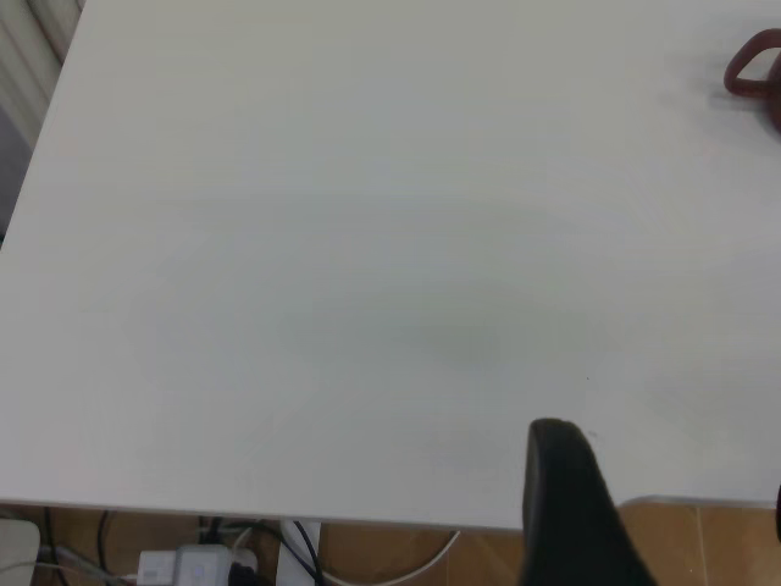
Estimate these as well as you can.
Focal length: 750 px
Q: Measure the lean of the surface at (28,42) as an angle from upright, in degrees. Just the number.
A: 3
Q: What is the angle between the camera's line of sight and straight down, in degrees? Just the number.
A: 26
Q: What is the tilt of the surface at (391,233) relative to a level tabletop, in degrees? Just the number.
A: 0
